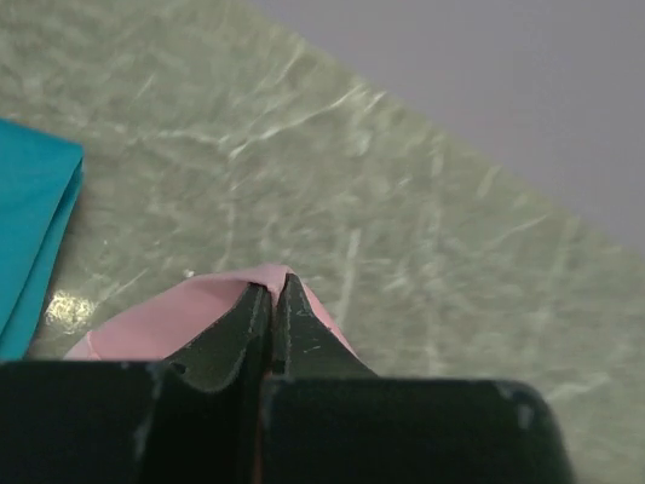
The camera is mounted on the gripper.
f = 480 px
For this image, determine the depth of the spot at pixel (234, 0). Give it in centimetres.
The spot at pixel (234, 0) sits about 47.0 cm away.
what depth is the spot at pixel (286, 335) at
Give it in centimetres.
9.4 cm.
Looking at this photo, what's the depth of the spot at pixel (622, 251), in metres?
0.706 m or so.
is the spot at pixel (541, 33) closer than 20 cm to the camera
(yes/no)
No
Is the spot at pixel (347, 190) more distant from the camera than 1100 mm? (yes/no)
No
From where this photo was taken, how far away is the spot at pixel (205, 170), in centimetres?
About 42.3 cm from the camera.
